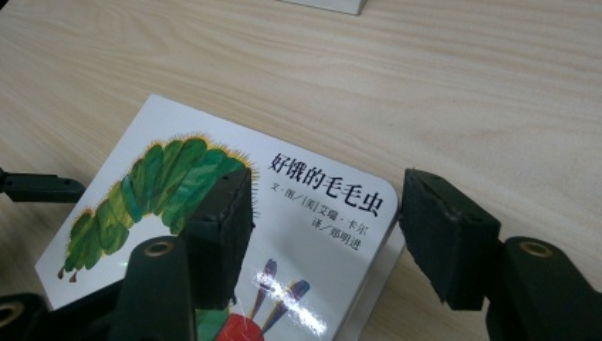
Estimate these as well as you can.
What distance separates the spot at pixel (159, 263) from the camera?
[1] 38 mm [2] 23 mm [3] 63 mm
3
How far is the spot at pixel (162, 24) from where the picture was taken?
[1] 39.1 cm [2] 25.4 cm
2
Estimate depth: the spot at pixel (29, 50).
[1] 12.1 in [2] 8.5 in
1
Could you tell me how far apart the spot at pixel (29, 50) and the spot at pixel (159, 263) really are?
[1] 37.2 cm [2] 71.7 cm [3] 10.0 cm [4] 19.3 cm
1
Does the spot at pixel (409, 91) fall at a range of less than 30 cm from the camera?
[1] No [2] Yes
2
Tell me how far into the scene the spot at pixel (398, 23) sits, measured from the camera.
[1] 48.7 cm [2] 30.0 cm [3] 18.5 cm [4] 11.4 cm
3
